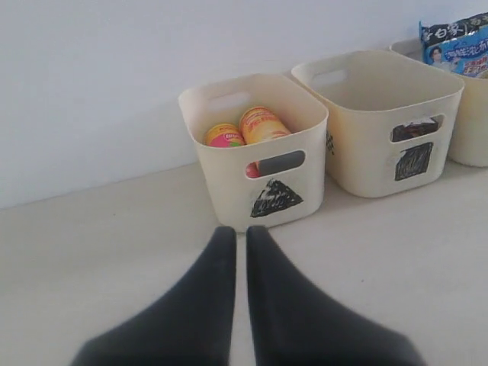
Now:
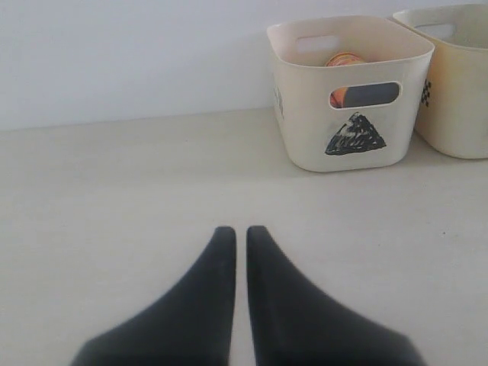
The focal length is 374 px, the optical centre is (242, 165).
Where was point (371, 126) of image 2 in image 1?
[287, 187]
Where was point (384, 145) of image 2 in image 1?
[301, 200]
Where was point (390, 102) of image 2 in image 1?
[298, 166]
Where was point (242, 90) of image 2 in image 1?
[165, 151]
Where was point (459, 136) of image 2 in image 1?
[363, 181]
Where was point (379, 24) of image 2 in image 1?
[281, 81]
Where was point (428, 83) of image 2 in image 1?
[330, 136]
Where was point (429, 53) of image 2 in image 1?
[324, 121]
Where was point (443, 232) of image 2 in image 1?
[362, 281]
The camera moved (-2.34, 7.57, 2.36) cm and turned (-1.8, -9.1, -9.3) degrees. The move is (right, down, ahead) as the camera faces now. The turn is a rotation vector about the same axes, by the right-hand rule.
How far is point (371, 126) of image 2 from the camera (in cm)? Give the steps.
Match in image 1: (287, 187)
Lens distortion: small
Corrected for the turn = (287, 187) rotated by (1.8, 9.1, 9.3) degrees = (345, 188)
Shift in y = 188 - 126 = 62 px
Pixels from centre = 188 - 165 = 23 px
Depth = (focal length * move down - pixels from centre * move ahead) / shift = (374 * 7.57 - 23 * 2.36) / 62 = (2831.18 - 54.28) / 62 = 2776.9 / 62 = 44.8 cm
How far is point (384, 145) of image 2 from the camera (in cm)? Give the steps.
Match in image 1: (301, 200)
Lens distortion: small
Corrected for the turn = (301, 200) rotated by (1.8, 9.1, 9.3) degrees = (358, 204)
Shift in y = 204 - 145 = 59 px
Pixels from centre = 204 - 165 = 39 px
Depth = (focal length * move down - pixels from centre * move ahead) / shift = (374 * 7.57 - 39 * 2.36) / 59 = (2831.18 - 92.04) / 59 = 2739.14 / 59 = 46.4 cm
